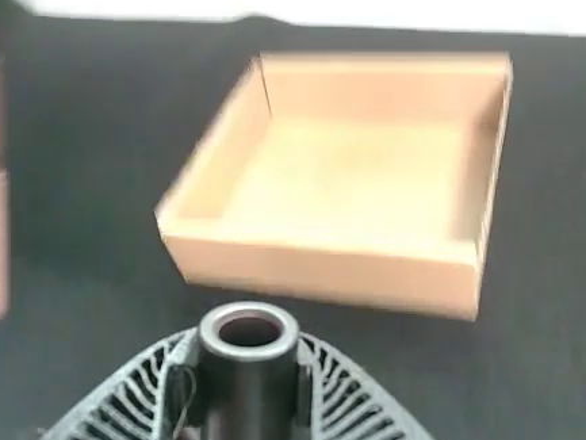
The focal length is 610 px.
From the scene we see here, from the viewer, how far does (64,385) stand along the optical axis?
29.8cm

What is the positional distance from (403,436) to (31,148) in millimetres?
429

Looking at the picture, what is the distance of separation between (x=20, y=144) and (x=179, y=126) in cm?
12.7

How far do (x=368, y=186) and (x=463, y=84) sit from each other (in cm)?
7.8

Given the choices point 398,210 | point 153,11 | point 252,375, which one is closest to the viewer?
point 252,375

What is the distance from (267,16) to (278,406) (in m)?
0.465

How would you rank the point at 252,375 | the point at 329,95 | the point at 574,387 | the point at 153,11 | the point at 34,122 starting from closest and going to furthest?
the point at 252,375, the point at 574,387, the point at 329,95, the point at 34,122, the point at 153,11

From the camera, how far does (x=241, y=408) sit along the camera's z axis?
0.116 metres

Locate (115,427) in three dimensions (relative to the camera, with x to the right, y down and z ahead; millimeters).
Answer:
(-29, 34, 98)

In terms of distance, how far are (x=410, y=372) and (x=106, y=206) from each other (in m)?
0.226

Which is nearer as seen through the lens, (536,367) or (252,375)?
(252,375)

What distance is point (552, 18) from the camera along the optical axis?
45.0 centimetres

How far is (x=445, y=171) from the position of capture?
356 millimetres

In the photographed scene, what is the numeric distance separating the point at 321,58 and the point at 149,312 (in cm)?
24.7

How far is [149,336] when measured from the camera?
311mm

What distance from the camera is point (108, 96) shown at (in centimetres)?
48.9

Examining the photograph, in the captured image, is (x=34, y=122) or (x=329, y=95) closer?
(x=329, y=95)

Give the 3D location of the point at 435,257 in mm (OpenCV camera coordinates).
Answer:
(61, 16, 265)

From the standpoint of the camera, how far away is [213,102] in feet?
1.498

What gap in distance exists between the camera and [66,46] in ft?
1.855

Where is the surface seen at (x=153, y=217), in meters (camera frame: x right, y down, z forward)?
(-0.087, -0.002, 0.377)

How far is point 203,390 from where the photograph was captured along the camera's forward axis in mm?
120

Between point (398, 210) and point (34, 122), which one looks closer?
point (398, 210)
